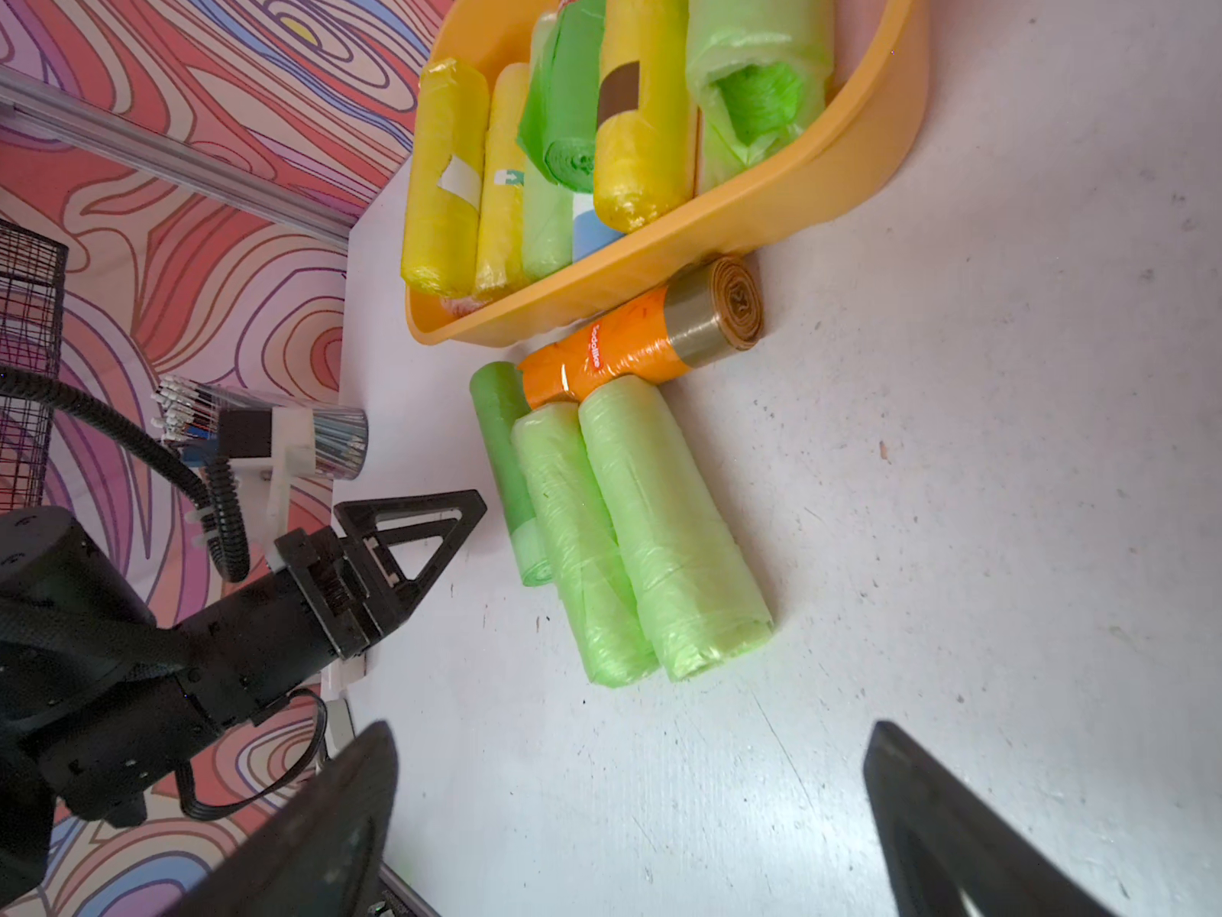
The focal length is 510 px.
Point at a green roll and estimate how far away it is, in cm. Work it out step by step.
Pixel: (703, 609)
Edges: (593, 393), (726, 659)
Size in pixels = sqrt((726 - 593)**2 + (659 - 393)**2) = 297 px
True size ~ 13.7 cm
Depth = focal length * true size / size in pixels = 510 * 13.7 / 297 = 23.5 cm
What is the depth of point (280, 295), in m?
0.719
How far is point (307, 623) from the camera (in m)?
0.268
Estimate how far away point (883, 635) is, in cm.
20.8
